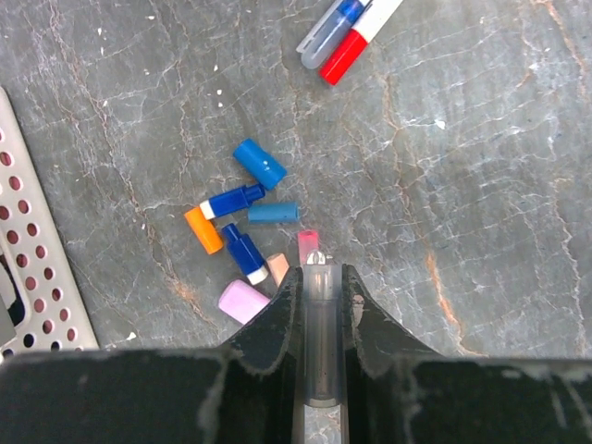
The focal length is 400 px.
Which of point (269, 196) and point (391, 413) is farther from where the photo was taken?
point (269, 196)

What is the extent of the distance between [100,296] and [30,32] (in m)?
0.17

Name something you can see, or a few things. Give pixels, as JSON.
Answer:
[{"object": "grey see-through pen cap", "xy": [321, 333]}]

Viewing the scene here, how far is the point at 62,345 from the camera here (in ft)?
0.87

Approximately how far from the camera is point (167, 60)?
0.793 ft

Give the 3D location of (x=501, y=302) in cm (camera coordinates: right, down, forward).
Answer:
(13.5, 5.3, 25.1)

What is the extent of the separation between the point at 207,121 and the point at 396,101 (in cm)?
11.4

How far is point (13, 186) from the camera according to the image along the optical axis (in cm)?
25.3

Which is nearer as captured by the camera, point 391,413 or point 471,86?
point 391,413

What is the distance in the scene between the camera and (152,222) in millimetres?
272

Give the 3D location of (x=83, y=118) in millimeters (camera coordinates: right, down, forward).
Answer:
(-131, -64, 259)

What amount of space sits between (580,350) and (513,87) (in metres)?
0.18

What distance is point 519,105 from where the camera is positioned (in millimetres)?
218

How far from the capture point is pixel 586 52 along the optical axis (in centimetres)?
20.5

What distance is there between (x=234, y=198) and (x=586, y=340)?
0.819ft

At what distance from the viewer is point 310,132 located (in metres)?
0.24

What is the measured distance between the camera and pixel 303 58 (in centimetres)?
22.4

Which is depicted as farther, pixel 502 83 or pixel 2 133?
pixel 2 133
